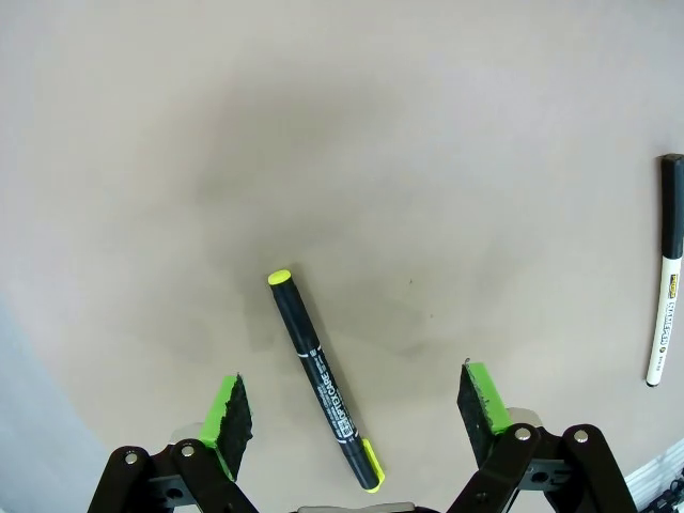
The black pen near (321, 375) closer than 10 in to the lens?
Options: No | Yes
Yes
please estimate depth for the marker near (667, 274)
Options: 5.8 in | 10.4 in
5.8 in
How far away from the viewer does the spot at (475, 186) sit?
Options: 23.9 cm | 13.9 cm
13.9 cm
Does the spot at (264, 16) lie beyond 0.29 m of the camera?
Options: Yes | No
No
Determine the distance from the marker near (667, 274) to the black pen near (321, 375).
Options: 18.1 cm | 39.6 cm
18.1 cm
